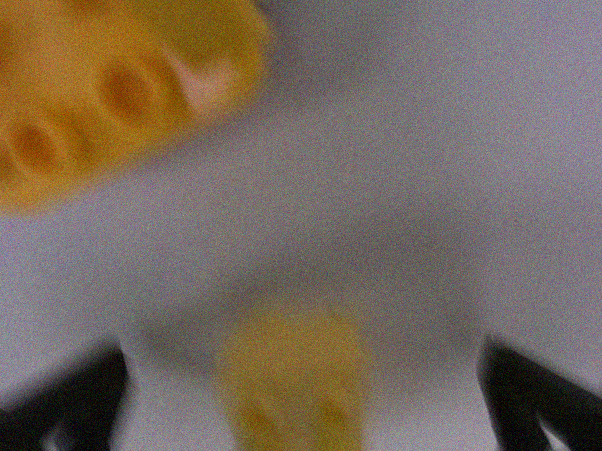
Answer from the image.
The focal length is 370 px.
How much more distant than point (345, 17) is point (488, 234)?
2.0 centimetres
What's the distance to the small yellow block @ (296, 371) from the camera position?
7.7 centimetres
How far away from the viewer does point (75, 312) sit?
9.5 centimetres
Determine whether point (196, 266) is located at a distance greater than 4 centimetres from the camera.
yes
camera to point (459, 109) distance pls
7.0 centimetres
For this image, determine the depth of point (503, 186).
7.7 centimetres
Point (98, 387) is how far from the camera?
8.2 centimetres
